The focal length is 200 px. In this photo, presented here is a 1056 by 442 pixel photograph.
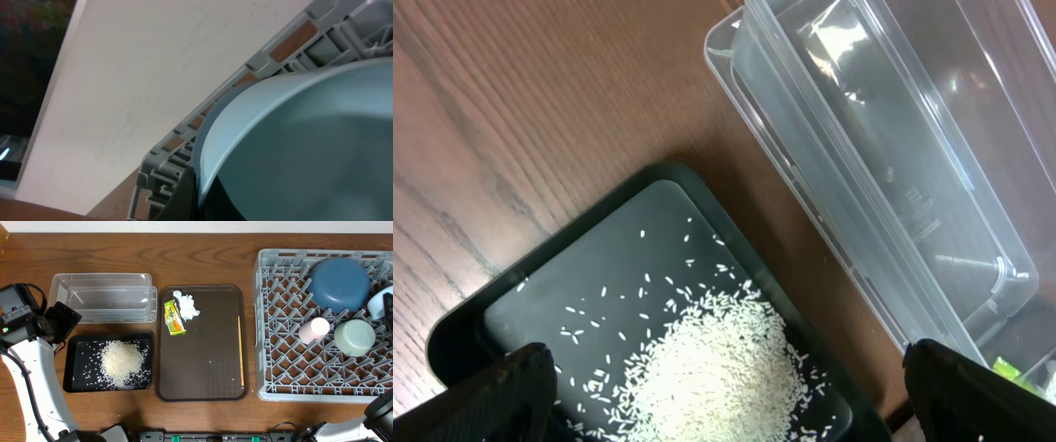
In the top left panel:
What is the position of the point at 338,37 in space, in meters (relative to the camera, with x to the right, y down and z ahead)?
(0.185, -0.092, 0.253)

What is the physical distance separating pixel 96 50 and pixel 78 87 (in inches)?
5.23

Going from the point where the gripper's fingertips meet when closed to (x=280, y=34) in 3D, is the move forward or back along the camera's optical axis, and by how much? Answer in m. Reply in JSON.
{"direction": "forward", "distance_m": 0.162}

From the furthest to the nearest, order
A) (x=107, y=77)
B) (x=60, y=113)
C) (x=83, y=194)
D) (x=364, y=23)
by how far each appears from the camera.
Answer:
(x=83, y=194), (x=60, y=113), (x=107, y=77), (x=364, y=23)

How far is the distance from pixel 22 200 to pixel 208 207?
1371mm

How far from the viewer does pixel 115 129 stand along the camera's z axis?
630 mm

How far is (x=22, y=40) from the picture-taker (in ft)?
1.97

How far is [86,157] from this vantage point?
2.406 feet

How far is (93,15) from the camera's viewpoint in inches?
16.03

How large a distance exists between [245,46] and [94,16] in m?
0.32

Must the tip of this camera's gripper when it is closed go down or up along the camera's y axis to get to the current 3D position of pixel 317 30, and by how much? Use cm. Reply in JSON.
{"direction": "up", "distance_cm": 13.5}

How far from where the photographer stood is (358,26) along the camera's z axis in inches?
9.37

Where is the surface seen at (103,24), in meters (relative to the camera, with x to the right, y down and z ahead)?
(-0.193, -0.179, 0.419)

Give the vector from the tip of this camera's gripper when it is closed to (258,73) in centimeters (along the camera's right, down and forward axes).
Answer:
(9.4, -8.7, 19.9)

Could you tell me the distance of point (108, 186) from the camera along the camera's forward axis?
88.3 cm

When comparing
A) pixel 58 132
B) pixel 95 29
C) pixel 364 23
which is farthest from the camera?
pixel 58 132

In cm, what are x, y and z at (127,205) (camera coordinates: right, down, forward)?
(-23.3, 32.9, 68.0)

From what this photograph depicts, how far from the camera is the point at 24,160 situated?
2.592 feet

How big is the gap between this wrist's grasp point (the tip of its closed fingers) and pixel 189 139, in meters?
0.32

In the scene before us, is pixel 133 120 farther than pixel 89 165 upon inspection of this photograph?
No

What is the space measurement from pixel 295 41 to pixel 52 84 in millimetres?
585

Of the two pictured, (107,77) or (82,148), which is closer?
(107,77)

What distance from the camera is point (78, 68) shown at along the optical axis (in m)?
0.49

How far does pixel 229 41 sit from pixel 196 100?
17.8 cm

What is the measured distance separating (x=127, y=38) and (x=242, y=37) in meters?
0.25

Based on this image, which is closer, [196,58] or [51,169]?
[196,58]

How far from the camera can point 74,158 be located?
74.6 cm
